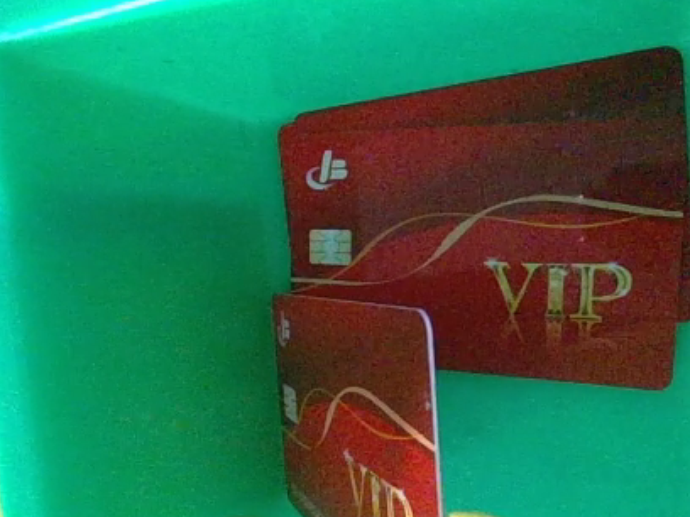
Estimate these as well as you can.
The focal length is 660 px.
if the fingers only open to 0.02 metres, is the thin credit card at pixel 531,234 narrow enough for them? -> No.
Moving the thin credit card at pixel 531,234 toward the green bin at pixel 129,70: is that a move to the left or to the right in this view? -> left
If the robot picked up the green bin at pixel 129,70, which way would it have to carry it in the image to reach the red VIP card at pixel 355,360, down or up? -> down
